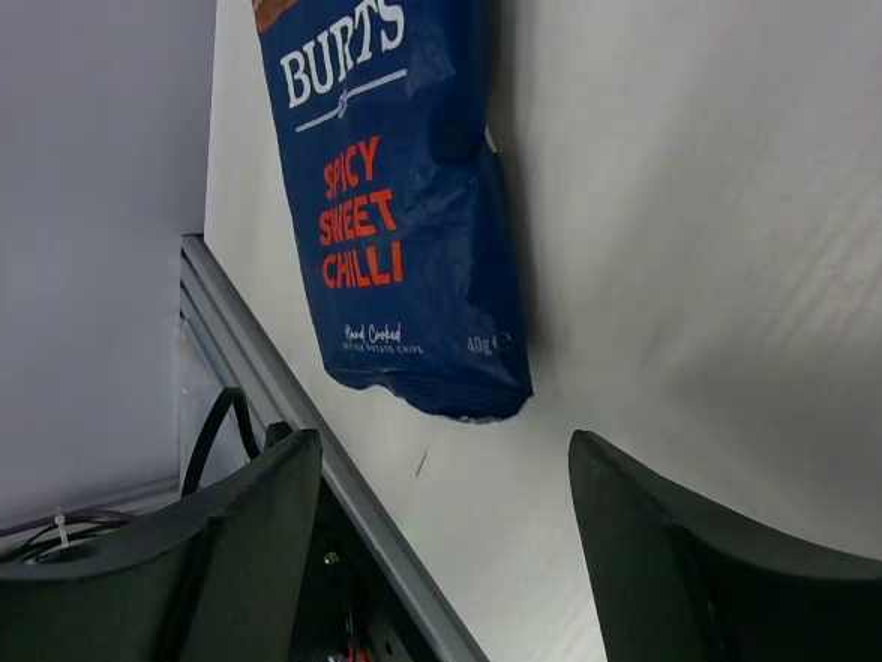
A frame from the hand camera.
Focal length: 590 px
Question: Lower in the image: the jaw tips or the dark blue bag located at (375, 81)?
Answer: The jaw tips are lower in the image.

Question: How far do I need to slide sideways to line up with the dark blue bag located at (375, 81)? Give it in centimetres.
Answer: 2.0 cm to the left, roughly.

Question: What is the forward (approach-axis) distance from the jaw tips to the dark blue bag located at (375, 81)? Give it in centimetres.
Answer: 10.0 cm in the pointing direction.

